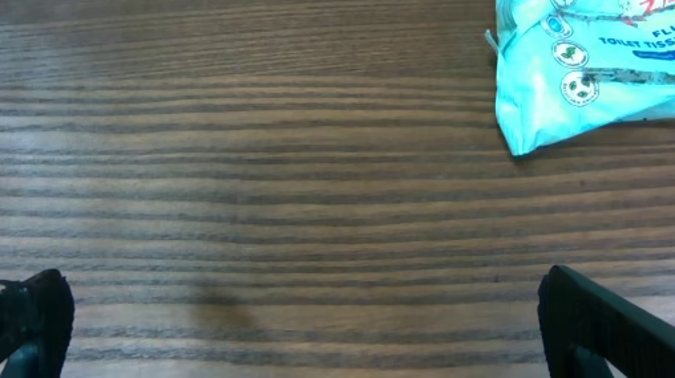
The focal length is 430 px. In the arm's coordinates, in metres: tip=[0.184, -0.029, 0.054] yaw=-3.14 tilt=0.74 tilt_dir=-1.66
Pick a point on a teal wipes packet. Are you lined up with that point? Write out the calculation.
Teal wipes packet: at (621, 44)
Spot straight below the gripper: (296, 281)
Offset right in the image: about 0.129 m
Offset up in the image: about 0.093 m
Image right, in the arm's axes = (cos(yaw), sin(yaw)) = (cos(-3.14), sin(-3.14)) = (-1.000, -0.002)
Image up, in the arm's axes = (-sin(yaw), cos(yaw)) = (0.002, -1.000)
Move = offset right * image right + offset up * image up = 0.129 * (-1.000, -0.002) + 0.093 * (0.002, -1.000) = (-0.129, -0.093) m
Goal = tip + move = (0.184, -0.029) + (-0.129, -0.093) = (0.055, -0.122) m
Distance to move = sqrt((-0.129)^2 + (-0.093)^2) = 0.159 m
Lined up (within 0.02 m)? 0.159 >= 0.02, so no
